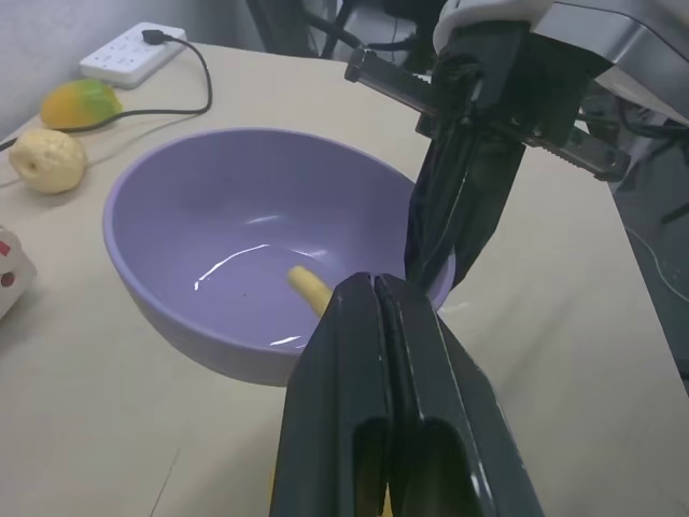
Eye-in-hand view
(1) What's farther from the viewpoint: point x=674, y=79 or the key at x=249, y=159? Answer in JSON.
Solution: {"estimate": null}
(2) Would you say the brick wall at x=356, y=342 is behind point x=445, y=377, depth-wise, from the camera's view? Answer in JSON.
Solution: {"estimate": null}
